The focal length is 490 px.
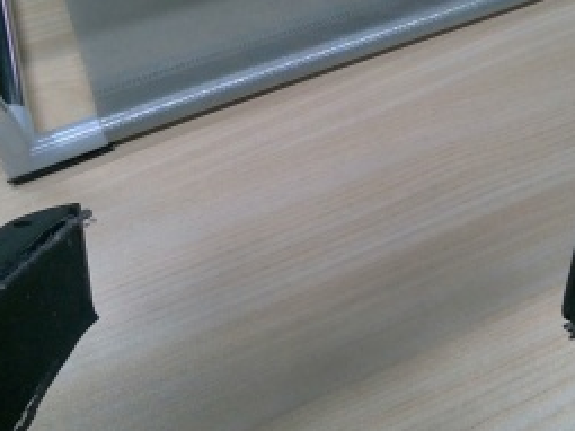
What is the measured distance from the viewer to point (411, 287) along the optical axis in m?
0.145

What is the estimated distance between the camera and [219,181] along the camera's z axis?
166 millimetres

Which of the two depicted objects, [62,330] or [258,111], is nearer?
[62,330]

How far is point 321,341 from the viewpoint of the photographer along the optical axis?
137mm

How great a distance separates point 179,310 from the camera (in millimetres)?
143

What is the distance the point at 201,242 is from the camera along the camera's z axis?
15.4cm

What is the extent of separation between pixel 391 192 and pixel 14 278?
0.392 ft

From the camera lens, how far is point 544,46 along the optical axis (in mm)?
197

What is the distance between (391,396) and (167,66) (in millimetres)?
144

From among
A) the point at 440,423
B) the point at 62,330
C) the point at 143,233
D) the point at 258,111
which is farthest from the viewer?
the point at 258,111

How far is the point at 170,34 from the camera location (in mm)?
202

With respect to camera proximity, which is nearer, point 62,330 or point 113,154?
point 62,330

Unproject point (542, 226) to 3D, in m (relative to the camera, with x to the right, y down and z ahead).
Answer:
(0.080, 0.003, 0.153)

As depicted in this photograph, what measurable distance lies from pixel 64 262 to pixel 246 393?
69 mm

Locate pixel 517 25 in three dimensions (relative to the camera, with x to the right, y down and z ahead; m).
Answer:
(0.097, -0.080, 0.204)

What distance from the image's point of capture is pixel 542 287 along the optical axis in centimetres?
14.4

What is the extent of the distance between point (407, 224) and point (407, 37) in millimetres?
85

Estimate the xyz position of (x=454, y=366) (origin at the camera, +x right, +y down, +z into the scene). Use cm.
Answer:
(4.5, 4.0, 13.3)

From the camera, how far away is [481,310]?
0.141m

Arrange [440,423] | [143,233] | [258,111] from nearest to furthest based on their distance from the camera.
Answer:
[440,423]
[143,233]
[258,111]

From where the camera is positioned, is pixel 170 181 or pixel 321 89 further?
pixel 321 89

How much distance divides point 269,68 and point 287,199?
5.4cm

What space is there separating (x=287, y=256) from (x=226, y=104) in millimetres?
68
